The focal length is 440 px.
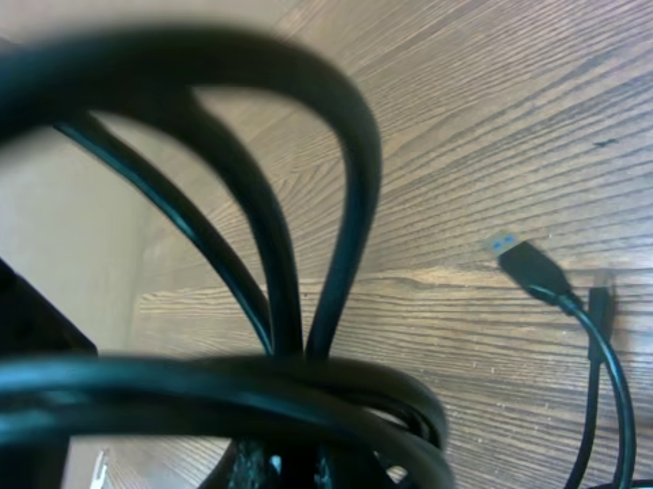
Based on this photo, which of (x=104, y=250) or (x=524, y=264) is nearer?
(x=524, y=264)

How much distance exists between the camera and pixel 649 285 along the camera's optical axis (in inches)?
8.71

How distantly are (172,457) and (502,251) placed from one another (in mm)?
537

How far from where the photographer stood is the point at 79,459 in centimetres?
79.6

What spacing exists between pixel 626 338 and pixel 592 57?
0.164 metres

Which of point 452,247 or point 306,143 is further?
point 306,143

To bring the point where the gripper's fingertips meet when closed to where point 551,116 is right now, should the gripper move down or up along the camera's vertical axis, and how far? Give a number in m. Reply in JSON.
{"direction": "up", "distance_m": 0.114}

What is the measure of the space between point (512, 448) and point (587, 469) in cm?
3.9

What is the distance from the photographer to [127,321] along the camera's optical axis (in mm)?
869

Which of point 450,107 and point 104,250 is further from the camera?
point 104,250

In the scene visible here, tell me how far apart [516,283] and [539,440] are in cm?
8.9

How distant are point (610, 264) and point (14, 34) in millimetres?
905

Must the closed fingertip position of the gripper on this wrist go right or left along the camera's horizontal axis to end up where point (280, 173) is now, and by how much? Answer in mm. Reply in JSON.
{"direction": "left", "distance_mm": 51}

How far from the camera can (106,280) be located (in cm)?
85.5

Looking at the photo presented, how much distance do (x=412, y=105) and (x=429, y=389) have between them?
228 mm

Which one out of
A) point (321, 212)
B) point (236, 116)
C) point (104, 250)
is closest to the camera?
point (321, 212)

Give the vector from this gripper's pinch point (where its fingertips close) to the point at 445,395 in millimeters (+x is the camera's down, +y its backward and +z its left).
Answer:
(66, -200, -82)

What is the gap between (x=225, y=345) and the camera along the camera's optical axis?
54.5 centimetres

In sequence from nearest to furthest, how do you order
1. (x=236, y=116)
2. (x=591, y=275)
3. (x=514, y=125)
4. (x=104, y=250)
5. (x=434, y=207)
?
(x=591, y=275)
(x=514, y=125)
(x=434, y=207)
(x=236, y=116)
(x=104, y=250)

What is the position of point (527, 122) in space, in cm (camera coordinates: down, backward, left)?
(-7.9, -29.0, -13.0)

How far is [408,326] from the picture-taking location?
12.99 inches

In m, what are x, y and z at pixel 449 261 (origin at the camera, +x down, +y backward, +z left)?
(0.012, -0.315, -0.086)

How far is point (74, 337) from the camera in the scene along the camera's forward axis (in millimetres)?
150

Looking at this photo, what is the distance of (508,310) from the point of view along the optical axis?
274 millimetres

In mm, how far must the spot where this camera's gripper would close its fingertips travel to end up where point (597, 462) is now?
202

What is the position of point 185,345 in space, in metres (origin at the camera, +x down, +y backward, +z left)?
(0.148, -0.639, 0.206)

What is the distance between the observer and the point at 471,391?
281mm
